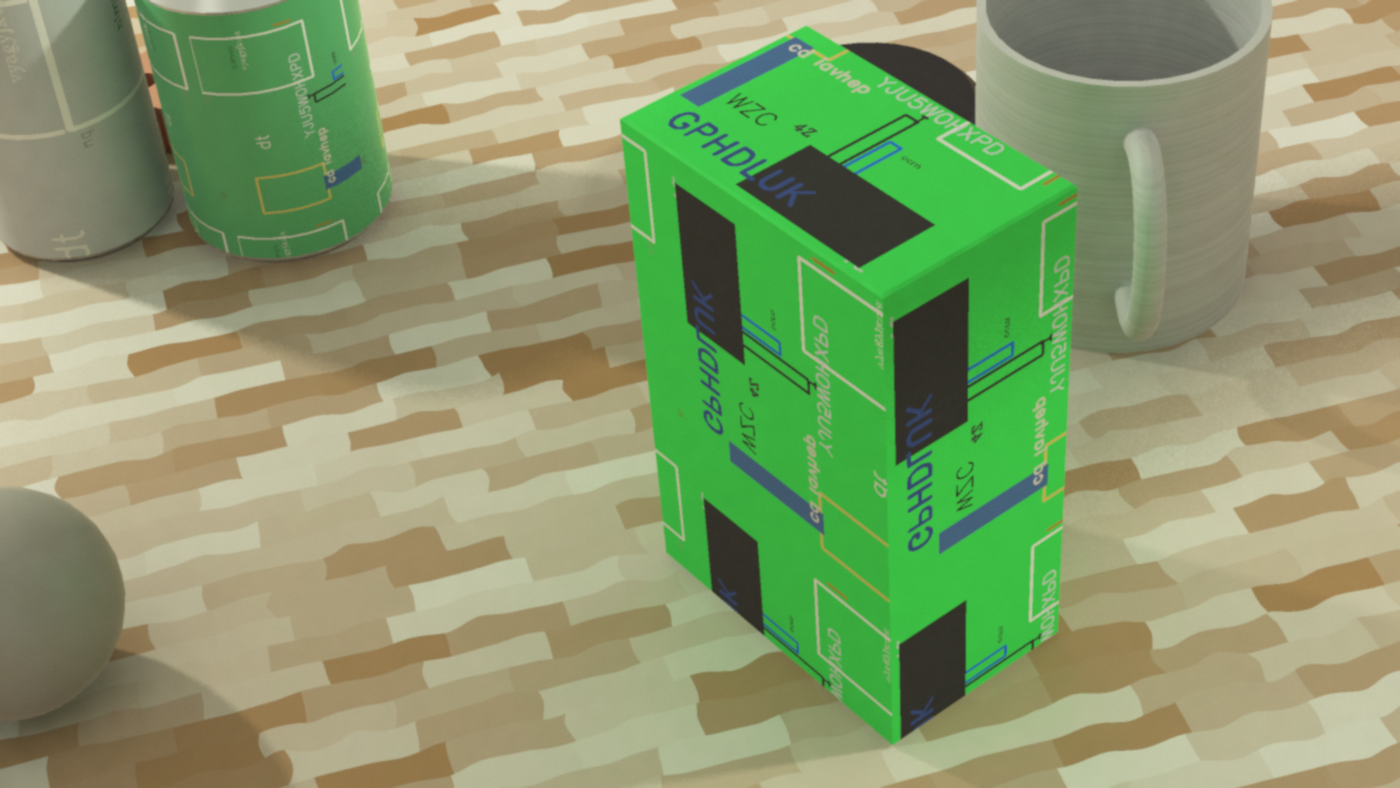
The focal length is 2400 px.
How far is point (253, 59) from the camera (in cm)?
79.2
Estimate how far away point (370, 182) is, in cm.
85.0
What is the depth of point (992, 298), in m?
0.588
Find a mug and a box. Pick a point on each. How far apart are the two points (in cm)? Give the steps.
Mug: at (1137, 148), depth ≈ 71.6 cm
Box: at (856, 370), depth ≈ 58.5 cm
Gap in the image plane ≈ 11.5 cm
Depth gap = 71.6 - 58.5 = 13.1 cm
Straight-line distance = sqrt(gap in the image plane^2 + depth gap^2) = sqrt(11.5^2 + 13.1^2) = 17.4 cm
